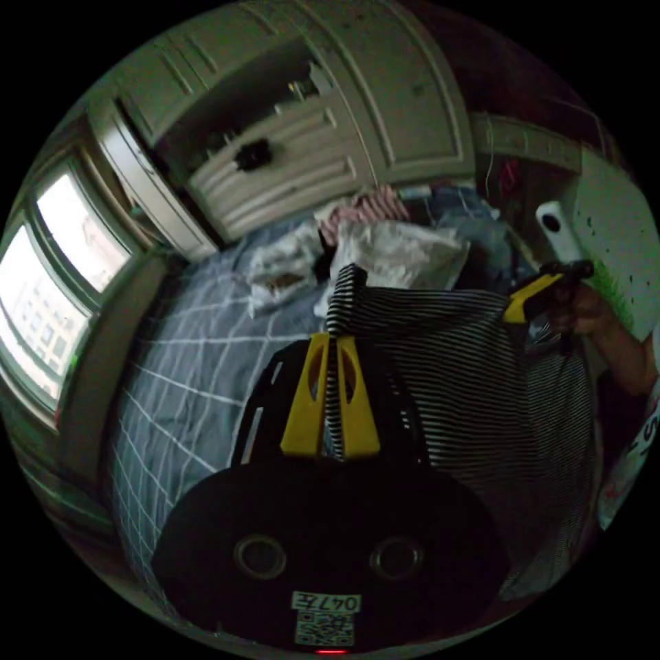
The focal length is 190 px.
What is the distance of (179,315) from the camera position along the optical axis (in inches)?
54.32

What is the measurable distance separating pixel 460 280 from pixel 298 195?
1.284m

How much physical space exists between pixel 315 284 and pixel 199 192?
152.2 cm

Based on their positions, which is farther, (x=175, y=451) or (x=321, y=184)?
(x=321, y=184)

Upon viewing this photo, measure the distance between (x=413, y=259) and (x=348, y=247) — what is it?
264 mm

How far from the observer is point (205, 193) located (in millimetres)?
1186

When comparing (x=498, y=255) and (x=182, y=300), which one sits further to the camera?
(x=182, y=300)

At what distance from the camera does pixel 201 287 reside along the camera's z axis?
146.1 centimetres

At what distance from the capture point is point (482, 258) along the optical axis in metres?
0.596

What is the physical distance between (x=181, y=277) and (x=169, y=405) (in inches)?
68.48

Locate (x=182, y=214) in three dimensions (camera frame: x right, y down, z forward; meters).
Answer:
(-1.374, -1.107, 1.237)

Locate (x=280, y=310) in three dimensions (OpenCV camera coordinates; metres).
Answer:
(-0.239, -0.117, 0.859)

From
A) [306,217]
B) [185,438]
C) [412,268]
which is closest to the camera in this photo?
[412,268]

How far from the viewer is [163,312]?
1633 millimetres

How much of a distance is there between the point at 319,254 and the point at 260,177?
989 millimetres

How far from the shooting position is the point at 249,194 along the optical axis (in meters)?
1.222

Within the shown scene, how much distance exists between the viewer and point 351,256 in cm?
62.3

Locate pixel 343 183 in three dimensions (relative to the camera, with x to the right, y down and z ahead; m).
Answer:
(0.075, -1.077, 1.118)

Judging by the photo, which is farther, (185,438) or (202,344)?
(202,344)

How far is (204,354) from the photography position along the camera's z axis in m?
0.918

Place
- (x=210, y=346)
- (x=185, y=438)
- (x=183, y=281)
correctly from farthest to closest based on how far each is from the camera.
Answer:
1. (x=183, y=281)
2. (x=210, y=346)
3. (x=185, y=438)

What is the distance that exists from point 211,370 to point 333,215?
1.006 metres

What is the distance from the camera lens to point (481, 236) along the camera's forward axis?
2.131ft
